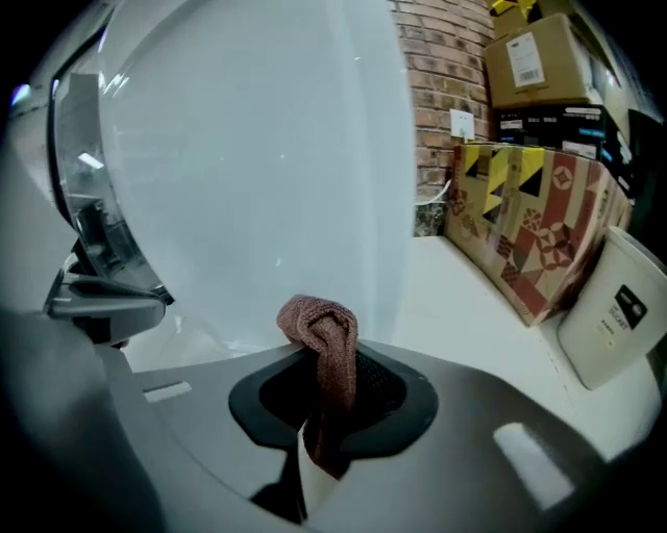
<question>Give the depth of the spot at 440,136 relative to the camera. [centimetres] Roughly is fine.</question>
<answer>34 centimetres</answer>
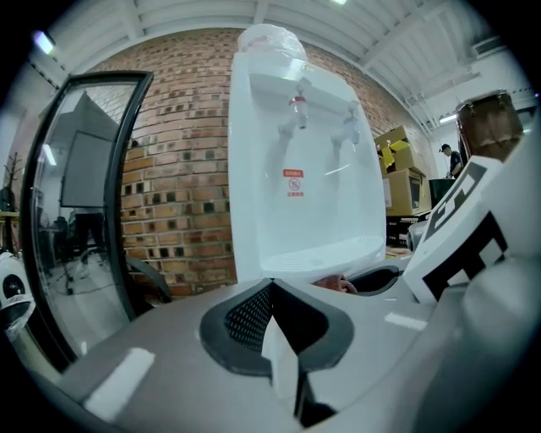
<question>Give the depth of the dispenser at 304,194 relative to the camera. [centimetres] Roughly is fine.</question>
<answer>19 centimetres</answer>
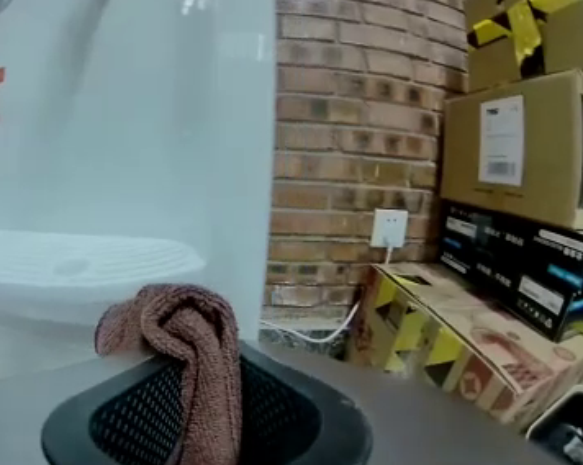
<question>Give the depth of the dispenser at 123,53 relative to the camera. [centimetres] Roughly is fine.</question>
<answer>10 centimetres</answer>
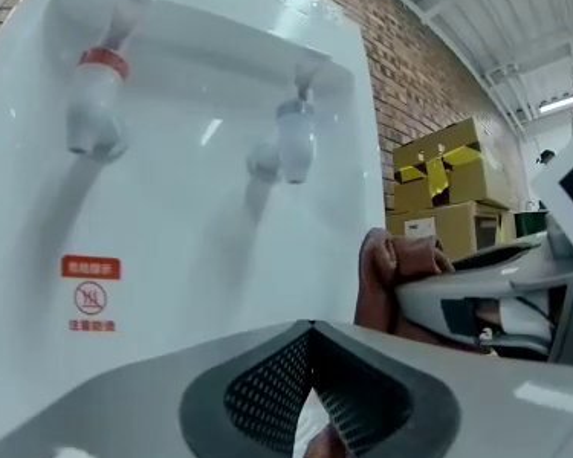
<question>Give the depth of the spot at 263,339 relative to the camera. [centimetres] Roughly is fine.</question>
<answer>9 centimetres</answer>
